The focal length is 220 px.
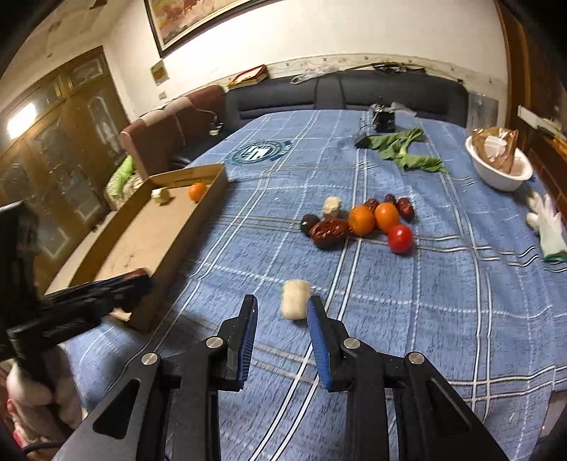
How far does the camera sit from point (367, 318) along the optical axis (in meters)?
0.170

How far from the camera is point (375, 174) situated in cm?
30.4

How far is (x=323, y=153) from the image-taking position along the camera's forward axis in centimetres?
38.6

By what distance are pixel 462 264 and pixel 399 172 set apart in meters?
0.184

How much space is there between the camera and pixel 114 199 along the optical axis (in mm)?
2010

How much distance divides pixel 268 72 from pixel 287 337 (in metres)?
1.848

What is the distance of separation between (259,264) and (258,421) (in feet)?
0.523

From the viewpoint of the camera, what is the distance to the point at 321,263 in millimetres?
221

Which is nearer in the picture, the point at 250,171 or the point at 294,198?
the point at 294,198

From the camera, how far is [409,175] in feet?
0.959

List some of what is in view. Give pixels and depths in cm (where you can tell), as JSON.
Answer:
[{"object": "pale beige block", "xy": [295, 299], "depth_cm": 17.9}, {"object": "white glove", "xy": [547, 223]}, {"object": "white bowl", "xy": [500, 170]}, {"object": "red tomato", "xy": [400, 238], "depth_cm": 19.1}]

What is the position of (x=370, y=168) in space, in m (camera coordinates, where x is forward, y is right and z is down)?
(0.318, 0.147, -0.124)

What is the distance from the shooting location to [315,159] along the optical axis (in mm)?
378

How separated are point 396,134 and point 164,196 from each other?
0.480 meters

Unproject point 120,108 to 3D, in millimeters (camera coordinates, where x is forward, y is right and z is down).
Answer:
(2158, -2446, -2082)

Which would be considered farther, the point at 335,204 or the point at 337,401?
the point at 335,204

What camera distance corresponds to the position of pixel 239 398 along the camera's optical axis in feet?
0.465

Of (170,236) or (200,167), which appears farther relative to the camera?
(200,167)
